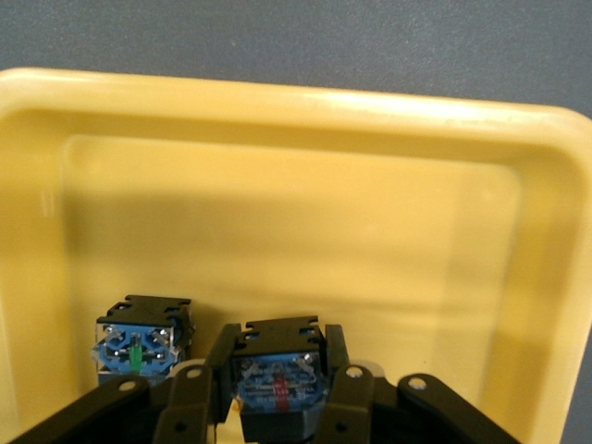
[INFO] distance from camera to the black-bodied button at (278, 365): 0.135 metres
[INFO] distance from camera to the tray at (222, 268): 0.177 metres
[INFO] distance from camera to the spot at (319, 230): 0.173 metres
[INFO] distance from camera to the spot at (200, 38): 0.156 metres
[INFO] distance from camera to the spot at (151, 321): 0.153 metres
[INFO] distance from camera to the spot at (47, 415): 0.176 metres
